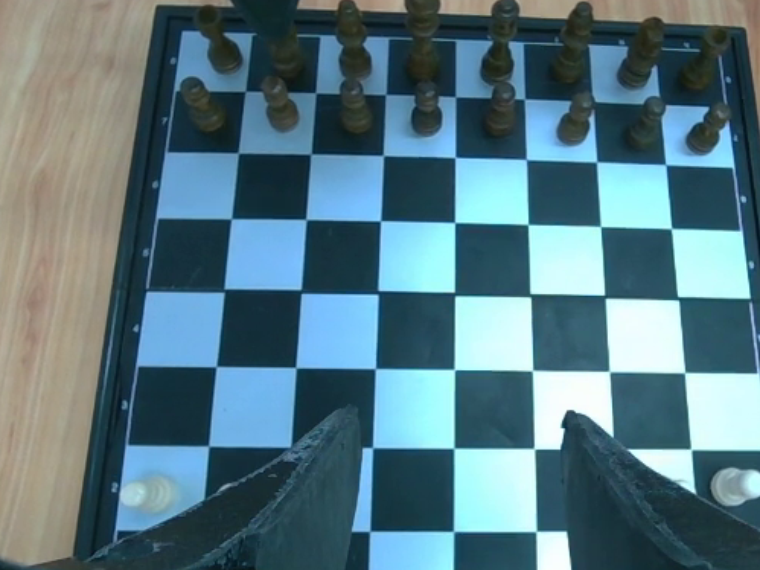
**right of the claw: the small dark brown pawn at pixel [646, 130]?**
yes

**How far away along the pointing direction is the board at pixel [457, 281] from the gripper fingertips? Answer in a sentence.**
Measured along the approach axis, the fingertips are short of the board by 140 millimeters.

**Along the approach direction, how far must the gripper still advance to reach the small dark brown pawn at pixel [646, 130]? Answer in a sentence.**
Projected onto the approach axis, the distance from the fingertips to the small dark brown pawn at pixel [646, 130] comes to 211 millimeters.

